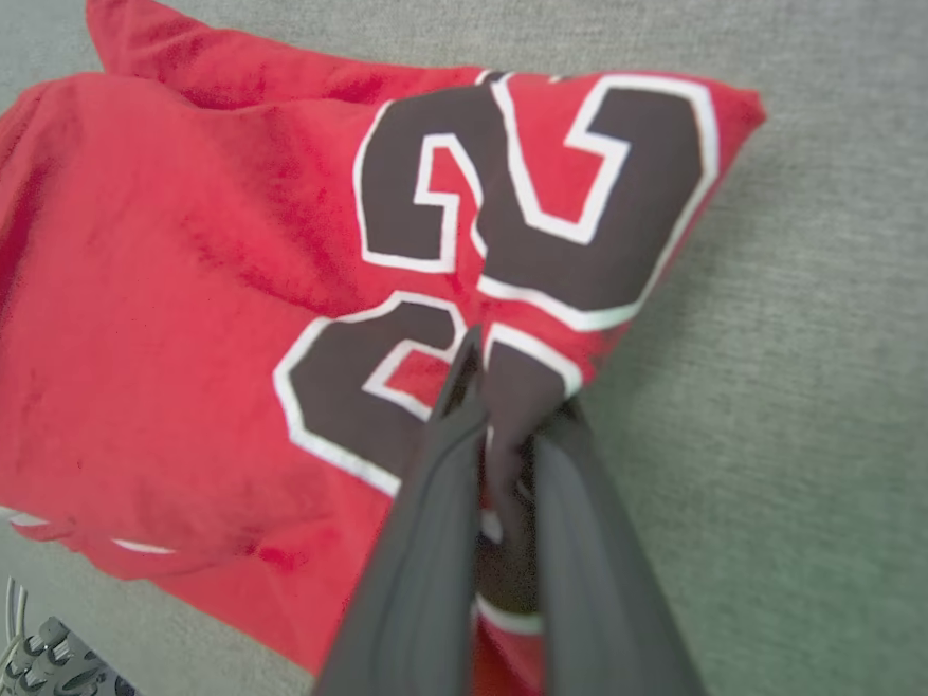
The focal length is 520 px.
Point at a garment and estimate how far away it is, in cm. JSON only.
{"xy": [144, 284], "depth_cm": 12.6}
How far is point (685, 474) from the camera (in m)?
0.107
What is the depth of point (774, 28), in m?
0.117
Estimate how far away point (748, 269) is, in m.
0.108
